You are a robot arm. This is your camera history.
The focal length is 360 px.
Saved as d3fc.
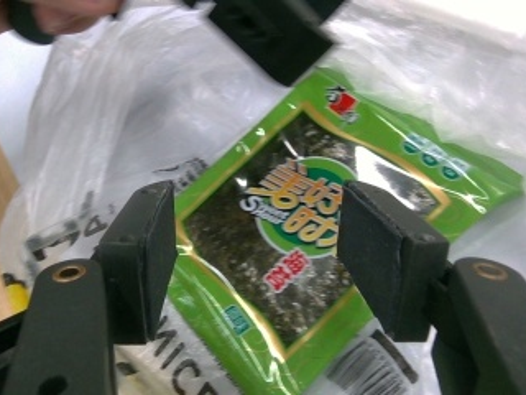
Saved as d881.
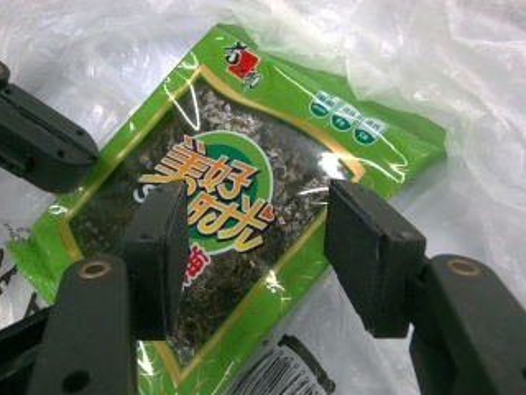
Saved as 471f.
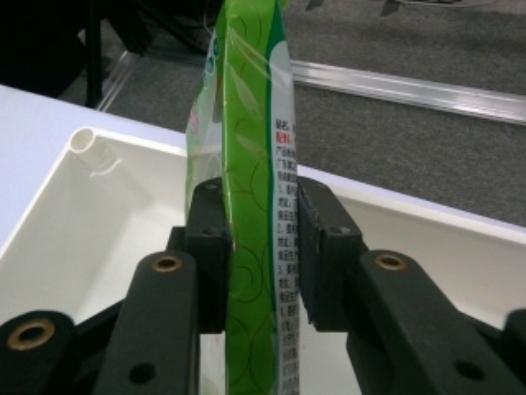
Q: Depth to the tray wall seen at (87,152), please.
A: Measured from the camera, the tray wall seen at (87,152) is 8.3 inches away.
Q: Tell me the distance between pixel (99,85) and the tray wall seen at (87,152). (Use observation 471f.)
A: Going straight from pixel (99,85) to the tray wall seen at (87,152) covers 46.6 inches.
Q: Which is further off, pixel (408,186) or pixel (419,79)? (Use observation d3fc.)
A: Of pixel (408,186) and pixel (419,79), the one sitting further away is pixel (419,79).
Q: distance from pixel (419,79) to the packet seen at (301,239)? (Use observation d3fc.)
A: The distance from pixel (419,79) to the packet seen at (301,239) is 4.2 inches.
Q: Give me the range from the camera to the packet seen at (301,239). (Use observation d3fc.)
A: The packet seen at (301,239) is at a depth of 6.4 inches.
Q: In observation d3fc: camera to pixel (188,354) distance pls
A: Measured from the camera, pixel (188,354) is 6.5 inches away.
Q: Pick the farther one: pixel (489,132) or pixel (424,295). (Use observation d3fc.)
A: When pixel (489,132) and pixel (424,295) are compared by camera distance, the farther is pixel (489,132).
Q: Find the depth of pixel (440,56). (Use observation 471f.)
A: Pixel (440,56) is at a depth of 45.8 inches.
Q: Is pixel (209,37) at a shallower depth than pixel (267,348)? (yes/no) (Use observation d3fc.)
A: no
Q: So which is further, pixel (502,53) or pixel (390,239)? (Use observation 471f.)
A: Between pixel (502,53) and pixel (390,239), the more distant from the lens is pixel (502,53).
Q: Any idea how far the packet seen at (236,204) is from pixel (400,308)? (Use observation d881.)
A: distance from the packet seen at (236,204) to pixel (400,308) is roughly 2.9 inches
